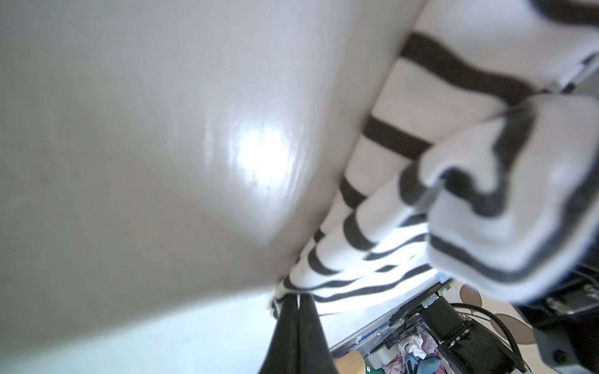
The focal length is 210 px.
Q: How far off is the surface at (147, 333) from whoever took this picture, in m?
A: 0.07
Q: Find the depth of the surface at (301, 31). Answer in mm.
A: 38
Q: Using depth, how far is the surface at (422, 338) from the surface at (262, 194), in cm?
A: 94
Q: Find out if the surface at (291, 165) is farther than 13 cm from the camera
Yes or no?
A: No
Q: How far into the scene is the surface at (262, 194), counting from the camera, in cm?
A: 6
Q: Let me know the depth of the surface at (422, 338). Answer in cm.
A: 73
